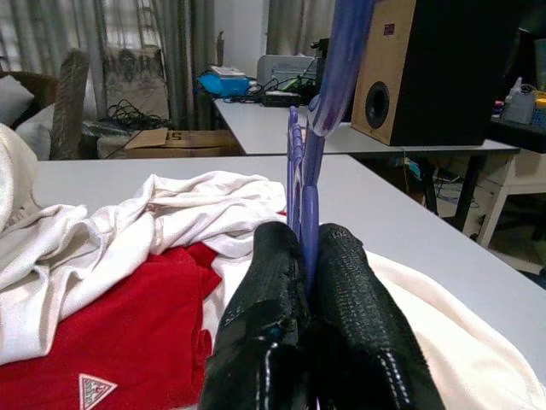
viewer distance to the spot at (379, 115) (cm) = 90.3
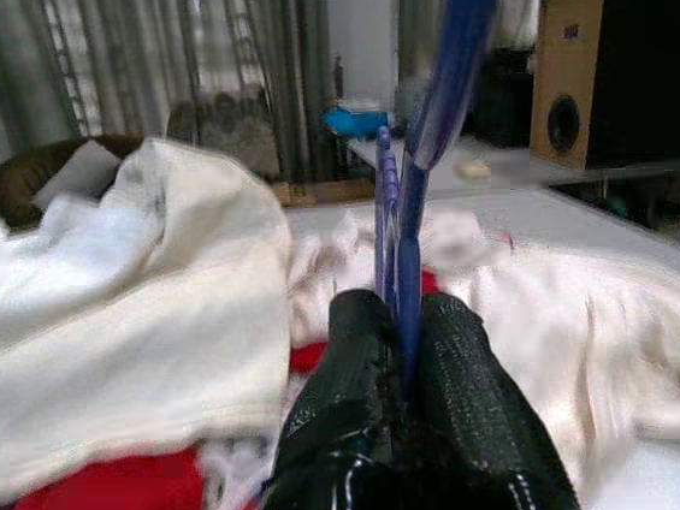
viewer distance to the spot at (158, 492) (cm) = 20.7
